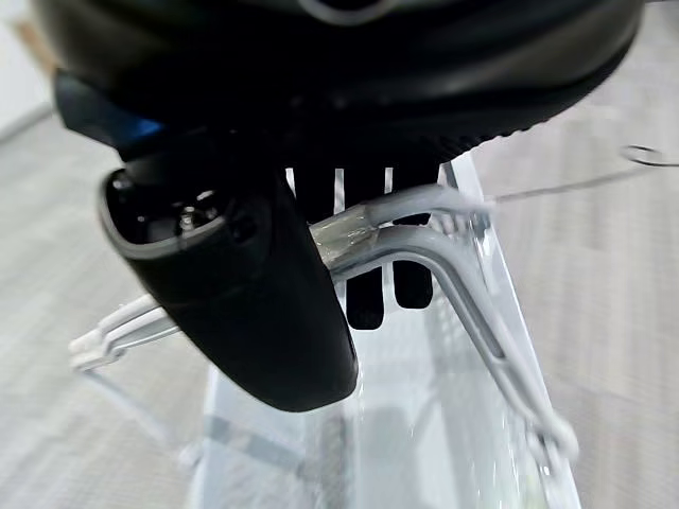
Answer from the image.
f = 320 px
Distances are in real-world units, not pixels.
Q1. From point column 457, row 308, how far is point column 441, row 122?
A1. Around 6.1 cm.

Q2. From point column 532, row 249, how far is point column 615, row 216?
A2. Around 24.3 cm.

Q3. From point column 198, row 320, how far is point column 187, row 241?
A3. Around 1.8 cm.

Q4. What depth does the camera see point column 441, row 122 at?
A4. Around 6.7 cm.

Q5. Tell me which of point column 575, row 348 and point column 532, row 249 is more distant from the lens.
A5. Point column 532, row 249.

